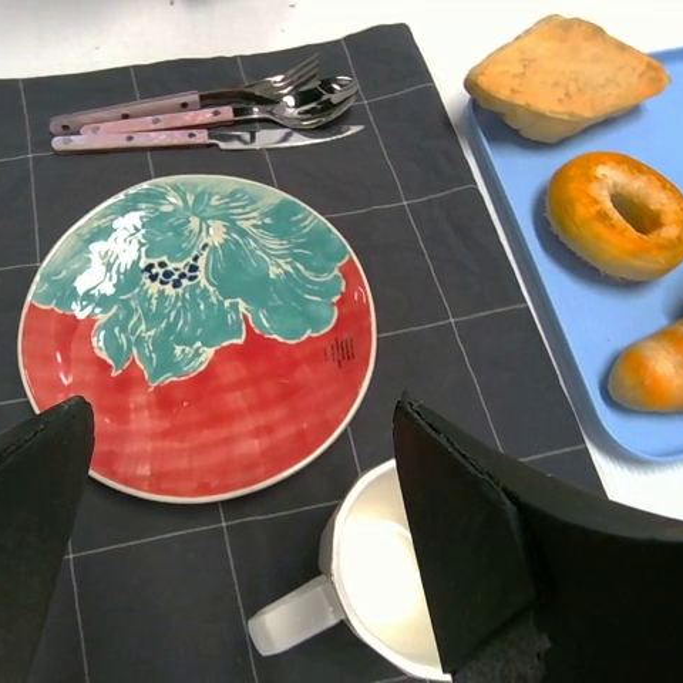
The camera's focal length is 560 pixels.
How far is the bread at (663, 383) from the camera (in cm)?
34.7
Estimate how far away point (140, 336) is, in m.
0.355
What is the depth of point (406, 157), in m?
0.416
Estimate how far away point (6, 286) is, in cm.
37.5
